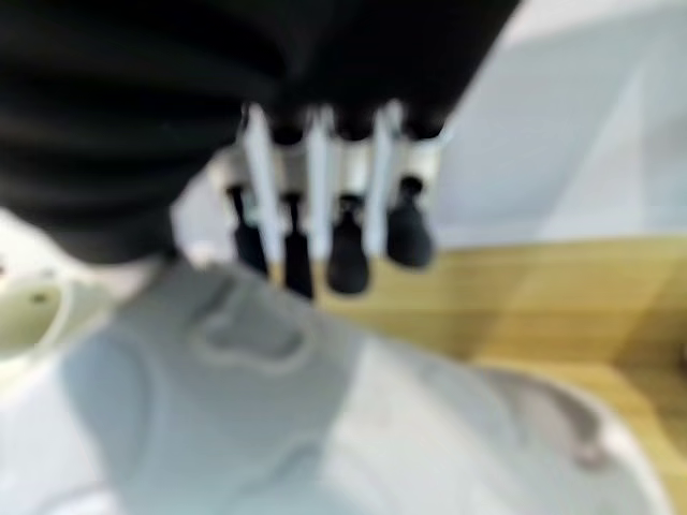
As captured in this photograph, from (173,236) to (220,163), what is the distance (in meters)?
0.04

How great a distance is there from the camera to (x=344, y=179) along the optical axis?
0.12m

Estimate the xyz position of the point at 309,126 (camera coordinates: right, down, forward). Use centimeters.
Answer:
(-0.5, -4.5, 10.3)

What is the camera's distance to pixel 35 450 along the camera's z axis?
8.0cm

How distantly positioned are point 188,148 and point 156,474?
0.244ft

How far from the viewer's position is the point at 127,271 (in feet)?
0.30

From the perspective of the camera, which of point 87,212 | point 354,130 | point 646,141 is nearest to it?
point 87,212

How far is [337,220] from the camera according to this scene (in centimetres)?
13.6

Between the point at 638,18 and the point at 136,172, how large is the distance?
371mm

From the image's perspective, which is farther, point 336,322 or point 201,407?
point 336,322

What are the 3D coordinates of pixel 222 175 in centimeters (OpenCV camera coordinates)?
(-3.9, -3.7, 12.7)

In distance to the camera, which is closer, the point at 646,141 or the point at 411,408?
the point at 411,408

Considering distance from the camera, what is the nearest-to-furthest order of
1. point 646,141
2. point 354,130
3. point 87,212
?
1. point 87,212
2. point 354,130
3. point 646,141

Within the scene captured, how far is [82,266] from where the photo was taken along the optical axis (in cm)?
8.7

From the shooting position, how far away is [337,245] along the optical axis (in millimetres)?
145

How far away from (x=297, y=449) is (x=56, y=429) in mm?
59

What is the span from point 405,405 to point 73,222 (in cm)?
10.3

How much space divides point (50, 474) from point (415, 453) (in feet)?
0.31

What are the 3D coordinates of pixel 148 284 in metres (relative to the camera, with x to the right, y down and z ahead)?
(-0.052, 0.003, 0.098)

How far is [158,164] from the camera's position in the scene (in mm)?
68

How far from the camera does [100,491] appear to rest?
0.250ft

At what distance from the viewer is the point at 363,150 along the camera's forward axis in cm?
11.2
